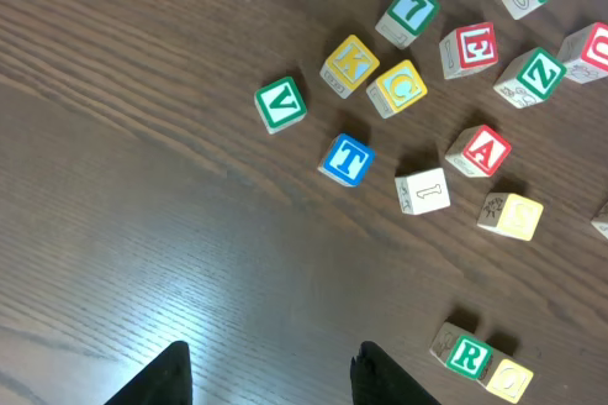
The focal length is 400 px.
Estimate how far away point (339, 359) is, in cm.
34.6
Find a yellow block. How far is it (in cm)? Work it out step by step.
Position in the image: (353, 62)
Endpoints: (337, 77), (366, 48)
Apparent span = sqrt((366 - 337)**2 + (77 - 48)**2) = 41 px
Real span ~ 3.0 cm
Distance = focal length * real span / apparent span = 400 * 3.0 / 41 = 29.3 cm
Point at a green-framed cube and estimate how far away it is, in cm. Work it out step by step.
Position in the image: (281, 106)
Endpoints: (270, 84), (290, 125)
Apparent span = sqrt((290 - 270)**2 + (125 - 84)**2) = 46 px
Real span ~ 3.3 cm
Distance = focal length * real span / apparent span = 400 * 3.3 / 46 = 28.7 cm
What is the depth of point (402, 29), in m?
0.295
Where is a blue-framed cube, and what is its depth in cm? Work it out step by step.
Position in the image: (347, 161)
Endpoints: (335, 181), (358, 142)
Apparent span = sqrt((358 - 335)**2 + (181 - 142)**2) = 45 px
Real span ~ 3.3 cm
Distance = focal length * real span / apparent span = 400 * 3.3 / 45 = 29.3 cm
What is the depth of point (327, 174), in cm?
32.0
